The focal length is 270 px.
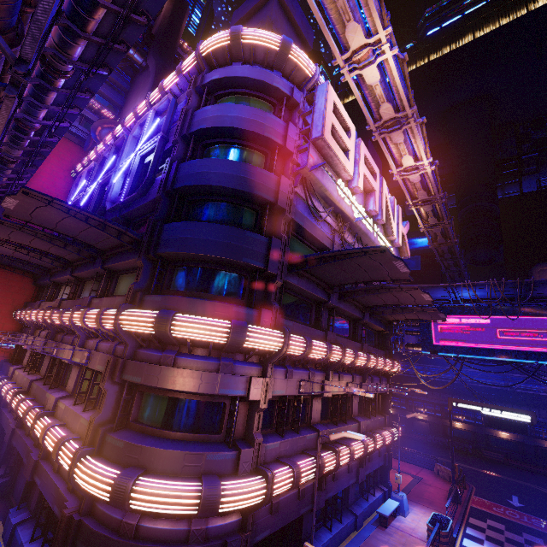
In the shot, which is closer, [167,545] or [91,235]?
[167,545]

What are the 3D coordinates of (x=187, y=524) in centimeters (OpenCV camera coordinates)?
(-256, 747, 814)

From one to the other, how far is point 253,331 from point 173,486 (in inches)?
189

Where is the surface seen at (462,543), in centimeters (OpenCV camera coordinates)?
(1086, 1547, 1569)

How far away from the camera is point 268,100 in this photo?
44.3 ft

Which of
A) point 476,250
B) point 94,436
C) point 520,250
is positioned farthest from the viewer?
point 520,250

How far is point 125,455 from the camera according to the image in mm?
8438

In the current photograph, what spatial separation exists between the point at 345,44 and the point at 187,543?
70.6 ft

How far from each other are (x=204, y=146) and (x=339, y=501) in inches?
799

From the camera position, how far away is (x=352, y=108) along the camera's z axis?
7869 cm

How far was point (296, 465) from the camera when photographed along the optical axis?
10.2m

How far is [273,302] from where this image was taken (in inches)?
428

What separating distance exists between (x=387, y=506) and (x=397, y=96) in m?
24.8

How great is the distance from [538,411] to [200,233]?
52671 millimetres

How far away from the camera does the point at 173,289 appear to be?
429 inches

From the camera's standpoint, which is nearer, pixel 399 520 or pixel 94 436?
pixel 94 436

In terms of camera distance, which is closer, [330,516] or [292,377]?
[292,377]

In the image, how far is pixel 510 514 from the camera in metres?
20.1

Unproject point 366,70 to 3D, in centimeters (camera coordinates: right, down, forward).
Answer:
(498, -1091, 1470)

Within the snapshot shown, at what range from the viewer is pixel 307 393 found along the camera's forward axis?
11758 millimetres

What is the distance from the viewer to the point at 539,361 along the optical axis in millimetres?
20781

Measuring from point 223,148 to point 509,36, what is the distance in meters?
81.1

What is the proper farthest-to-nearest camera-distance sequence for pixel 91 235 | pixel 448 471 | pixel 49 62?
pixel 448 471, pixel 91 235, pixel 49 62
